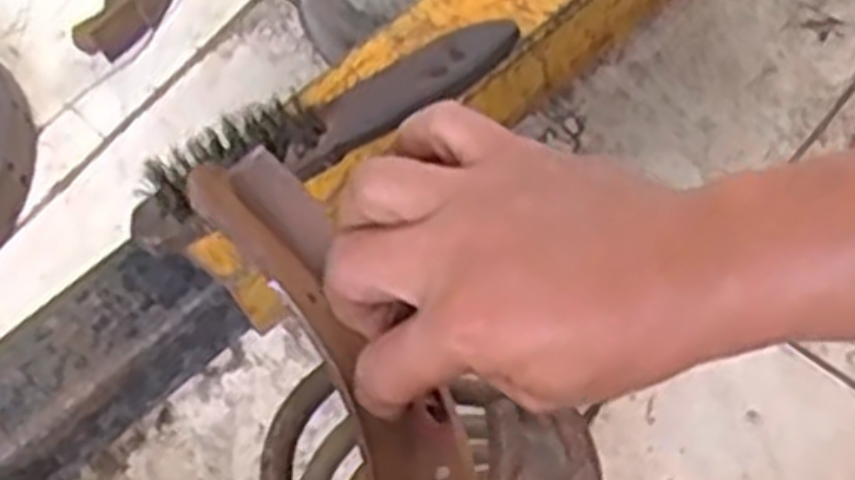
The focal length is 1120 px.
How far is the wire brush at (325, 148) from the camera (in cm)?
60.7
